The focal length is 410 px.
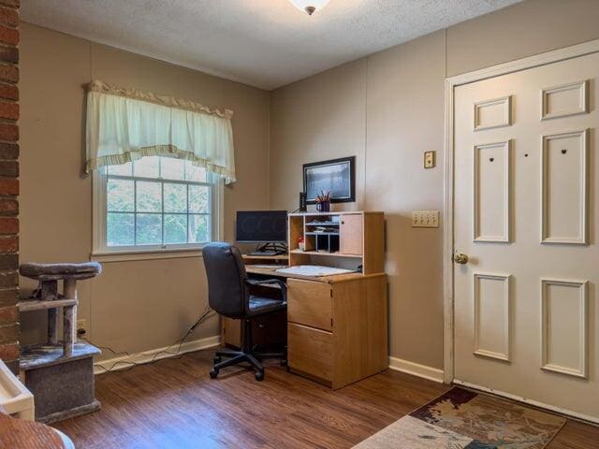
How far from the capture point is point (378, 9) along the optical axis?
2.54m

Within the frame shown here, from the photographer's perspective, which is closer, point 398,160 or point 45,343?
point 45,343

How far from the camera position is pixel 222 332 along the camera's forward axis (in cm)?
367

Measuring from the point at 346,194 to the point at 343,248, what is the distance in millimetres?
552

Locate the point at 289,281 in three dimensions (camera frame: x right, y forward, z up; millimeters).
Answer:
(-72, 2982, -416)

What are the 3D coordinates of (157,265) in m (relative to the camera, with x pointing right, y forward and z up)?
(-1.15, 3.31, -0.33)

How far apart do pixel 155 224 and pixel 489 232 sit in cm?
250

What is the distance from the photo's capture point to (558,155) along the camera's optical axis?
7.61ft

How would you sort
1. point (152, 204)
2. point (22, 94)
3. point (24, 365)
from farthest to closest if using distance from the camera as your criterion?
point (152, 204) → point (22, 94) → point (24, 365)

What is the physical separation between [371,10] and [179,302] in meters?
2.64

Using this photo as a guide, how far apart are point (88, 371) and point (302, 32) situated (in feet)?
8.53

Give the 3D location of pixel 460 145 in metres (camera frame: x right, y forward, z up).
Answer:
(1.08, 2.74, 0.53)

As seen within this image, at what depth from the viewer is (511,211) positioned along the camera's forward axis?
250cm

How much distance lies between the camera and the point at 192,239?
3.58 m

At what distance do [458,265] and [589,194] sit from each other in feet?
2.83

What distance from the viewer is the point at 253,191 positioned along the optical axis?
13.1 ft

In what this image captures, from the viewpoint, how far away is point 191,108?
3461 mm

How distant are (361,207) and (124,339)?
6.97 feet

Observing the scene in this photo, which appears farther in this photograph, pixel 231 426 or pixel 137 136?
pixel 137 136

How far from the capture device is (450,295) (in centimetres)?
277

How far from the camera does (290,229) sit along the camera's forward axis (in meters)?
3.43

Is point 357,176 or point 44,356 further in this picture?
point 357,176

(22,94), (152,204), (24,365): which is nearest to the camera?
(24,365)
